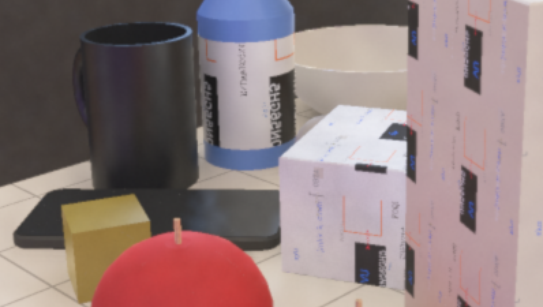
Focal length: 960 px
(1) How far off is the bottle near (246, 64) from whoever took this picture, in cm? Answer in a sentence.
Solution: The bottle near (246, 64) sits 63.3cm from the camera.
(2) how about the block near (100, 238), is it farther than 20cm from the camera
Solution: Yes.
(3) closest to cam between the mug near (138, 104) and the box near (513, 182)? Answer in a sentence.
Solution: Weighing the mug near (138, 104) against the box near (513, 182) for camera distance, the nearer is the box.
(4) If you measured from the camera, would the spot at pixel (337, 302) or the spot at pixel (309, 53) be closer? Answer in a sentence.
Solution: From the camera's viewpoint, the closer of the spot at pixel (337, 302) and the spot at pixel (309, 53) is the spot at pixel (337, 302).
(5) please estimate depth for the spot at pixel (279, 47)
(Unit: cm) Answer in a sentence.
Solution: Relative to the camera, the spot at pixel (279, 47) sits at a depth of 63.8cm.
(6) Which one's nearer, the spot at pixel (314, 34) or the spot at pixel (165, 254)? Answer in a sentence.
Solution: Of the spot at pixel (314, 34) and the spot at pixel (165, 254), nearest the camera position is the spot at pixel (165, 254).
